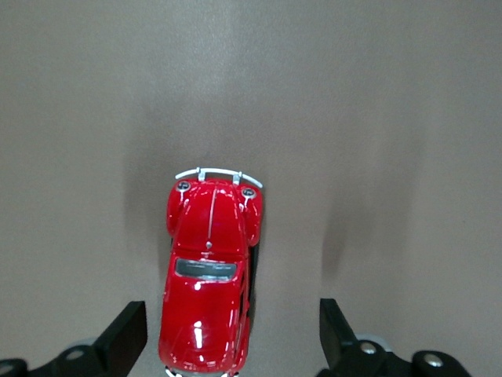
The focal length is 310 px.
(1) Give the pixel coordinates of the toy.
Solution: [208, 275]
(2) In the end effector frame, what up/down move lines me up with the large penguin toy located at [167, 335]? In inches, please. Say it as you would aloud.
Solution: Large penguin toy not visible
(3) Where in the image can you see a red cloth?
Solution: Not visible
